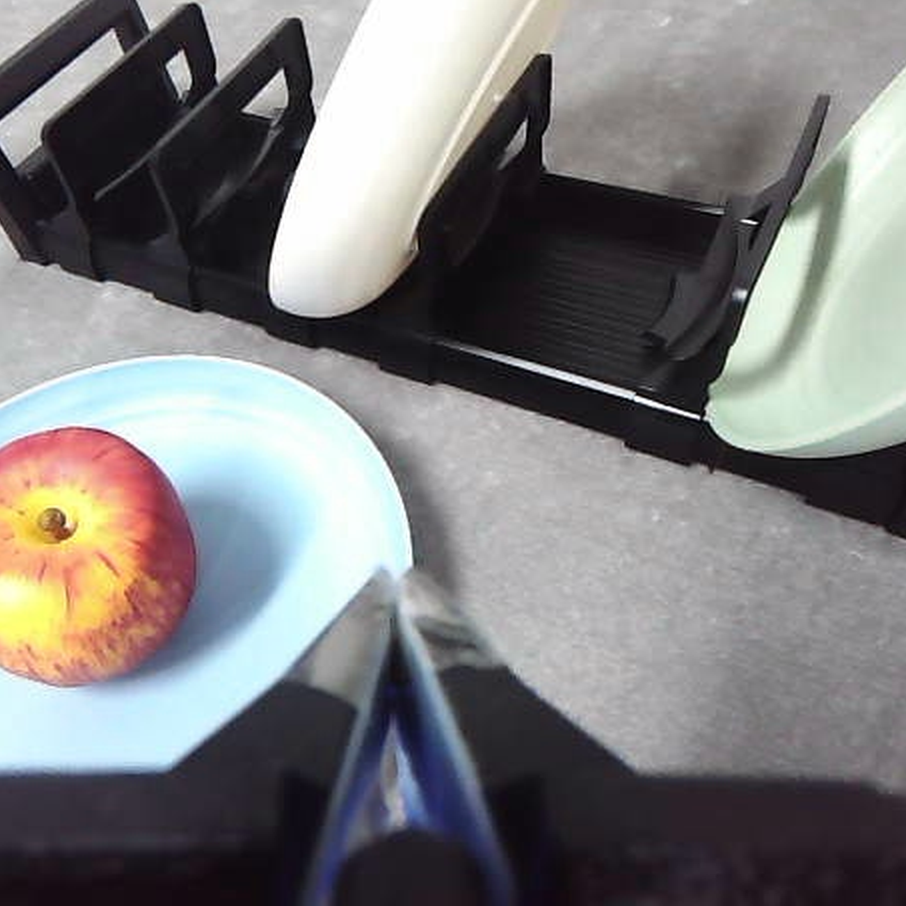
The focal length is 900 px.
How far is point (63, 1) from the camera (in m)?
0.589
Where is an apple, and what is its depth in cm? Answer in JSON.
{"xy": [67, 537], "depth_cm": 25.1}
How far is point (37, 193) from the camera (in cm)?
40.4
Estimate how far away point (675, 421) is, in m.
0.296
